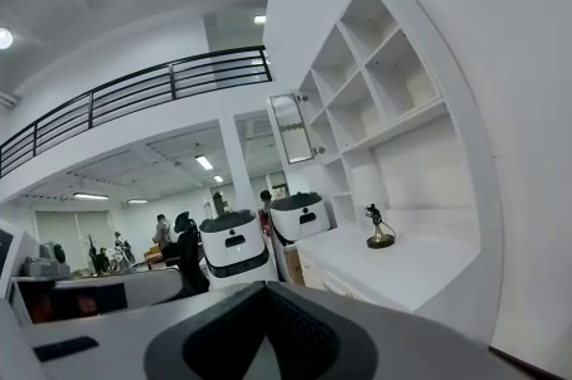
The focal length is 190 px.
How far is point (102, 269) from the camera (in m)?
4.412
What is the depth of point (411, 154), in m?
0.860
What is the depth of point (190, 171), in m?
4.584
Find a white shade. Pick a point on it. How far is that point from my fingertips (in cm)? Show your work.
Where the fingertips would meet: pixel (254, 282), depth ≈ 10.7 cm
White shade: pixel (368, 189), depth ≈ 76.2 cm
Forward = object depth - fingertip depth = 76.2 - 10.7 = 65.5 cm
Right of the fingertips ≈ 44.7 cm
Down from the fingertips ≈ -7.1 cm
Straight-line distance = sqrt(forward^2 + right^2 + down^2) = sqrt(65.5^2 + 44.7^2 + (-7.1)^2) = 79.6 cm
